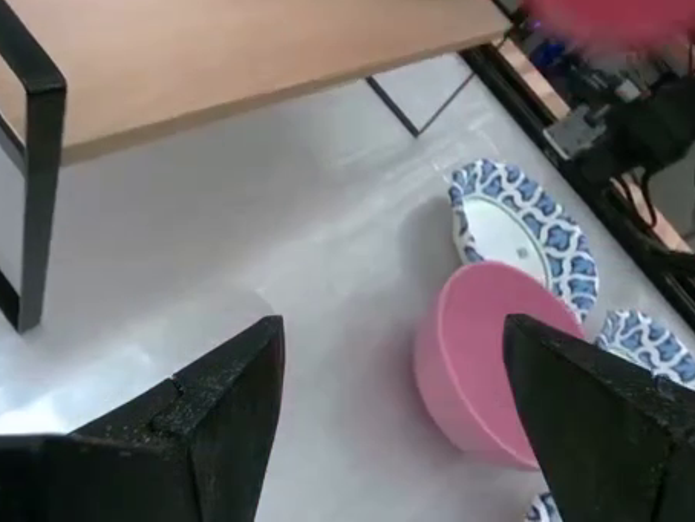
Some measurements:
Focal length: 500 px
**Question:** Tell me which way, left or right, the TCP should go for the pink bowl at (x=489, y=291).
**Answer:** Right.

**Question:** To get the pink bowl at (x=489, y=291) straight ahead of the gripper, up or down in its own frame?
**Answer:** Down.

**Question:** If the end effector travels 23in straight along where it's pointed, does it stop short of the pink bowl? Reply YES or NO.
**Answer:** NO.

